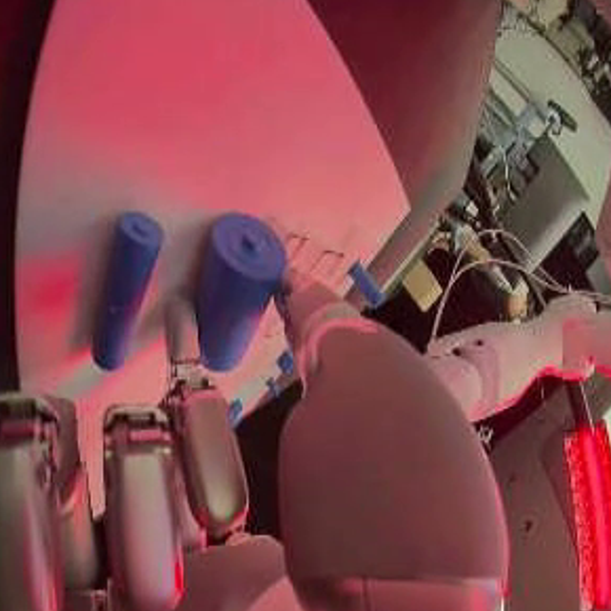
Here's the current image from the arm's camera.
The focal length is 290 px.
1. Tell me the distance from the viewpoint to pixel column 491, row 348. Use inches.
The depth is 15.4 in.
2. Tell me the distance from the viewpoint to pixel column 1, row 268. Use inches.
The depth is 2.0 in.
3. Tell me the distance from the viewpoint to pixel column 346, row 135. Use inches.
The depth is 5.7 in.
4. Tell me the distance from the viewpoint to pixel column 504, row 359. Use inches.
The depth is 15.1 in.
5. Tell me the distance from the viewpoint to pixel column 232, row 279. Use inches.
The depth is 4.3 in.
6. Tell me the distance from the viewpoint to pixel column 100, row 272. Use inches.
The depth is 3.2 in.
